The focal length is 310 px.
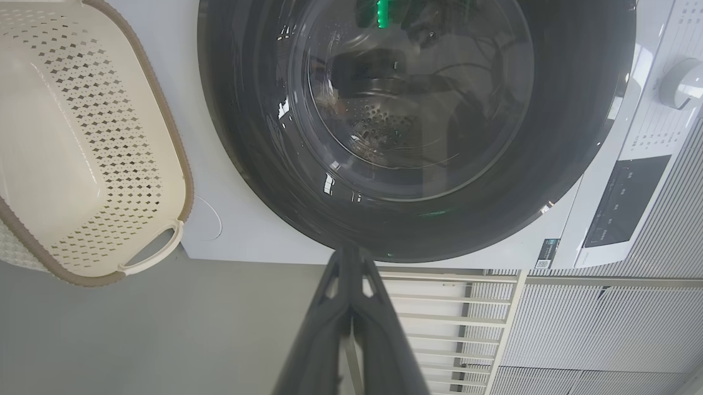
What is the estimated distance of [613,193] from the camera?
0.383 meters

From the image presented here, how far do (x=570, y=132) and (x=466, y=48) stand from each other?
14.7cm

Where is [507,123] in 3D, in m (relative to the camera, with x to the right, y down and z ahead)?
(0.185, -0.088, 0.362)

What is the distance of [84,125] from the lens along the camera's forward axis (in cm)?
41.4

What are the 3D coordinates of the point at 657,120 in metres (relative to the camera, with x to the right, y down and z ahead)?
(0.344, -0.087, 0.326)

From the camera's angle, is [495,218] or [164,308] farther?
[164,308]

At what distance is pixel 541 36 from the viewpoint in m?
0.305

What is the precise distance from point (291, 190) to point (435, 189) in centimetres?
19.4

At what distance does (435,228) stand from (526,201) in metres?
0.118

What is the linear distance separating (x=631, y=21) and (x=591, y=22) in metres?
0.031

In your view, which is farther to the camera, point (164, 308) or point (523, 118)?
point (164, 308)

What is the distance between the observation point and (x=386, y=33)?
0.360 metres

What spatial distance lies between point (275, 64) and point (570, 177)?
36.2 cm

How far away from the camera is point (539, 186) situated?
362mm

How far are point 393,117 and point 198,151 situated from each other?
0.283m

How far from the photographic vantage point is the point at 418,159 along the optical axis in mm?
424

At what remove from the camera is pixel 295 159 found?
0.405 meters

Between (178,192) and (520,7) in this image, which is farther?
(178,192)

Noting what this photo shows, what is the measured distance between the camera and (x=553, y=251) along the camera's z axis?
1.478 feet

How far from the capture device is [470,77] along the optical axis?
0.359 metres

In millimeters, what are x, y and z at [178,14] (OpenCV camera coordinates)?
(-197, -208, 350)
